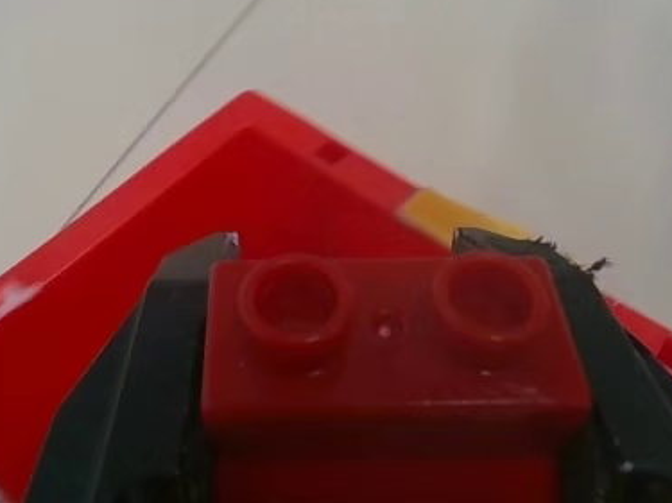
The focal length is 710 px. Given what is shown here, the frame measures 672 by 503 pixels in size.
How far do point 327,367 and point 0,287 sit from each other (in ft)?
0.343

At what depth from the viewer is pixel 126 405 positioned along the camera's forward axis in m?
0.062

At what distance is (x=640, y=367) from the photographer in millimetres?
70

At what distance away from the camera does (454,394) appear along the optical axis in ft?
0.208

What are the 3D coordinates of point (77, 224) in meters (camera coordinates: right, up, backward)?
(-0.056, 0.006, -0.151)

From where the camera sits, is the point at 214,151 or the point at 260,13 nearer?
the point at 214,151

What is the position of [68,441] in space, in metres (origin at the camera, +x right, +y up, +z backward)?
(-0.023, -0.016, -0.060)

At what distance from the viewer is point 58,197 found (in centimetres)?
26.0

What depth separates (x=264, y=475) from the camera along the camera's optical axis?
0.212 feet

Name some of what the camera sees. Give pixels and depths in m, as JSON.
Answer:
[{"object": "red block", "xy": [387, 387], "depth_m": 0.064}]

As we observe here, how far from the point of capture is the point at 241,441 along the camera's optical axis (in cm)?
6.3

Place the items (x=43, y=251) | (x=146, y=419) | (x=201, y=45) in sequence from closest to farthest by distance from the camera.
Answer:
1. (x=146, y=419)
2. (x=43, y=251)
3. (x=201, y=45)

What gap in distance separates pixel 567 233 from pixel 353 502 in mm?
204

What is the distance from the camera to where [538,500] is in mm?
69

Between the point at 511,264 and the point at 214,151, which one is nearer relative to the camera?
the point at 511,264

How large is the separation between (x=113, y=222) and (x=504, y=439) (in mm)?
109

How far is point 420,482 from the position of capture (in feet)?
0.219
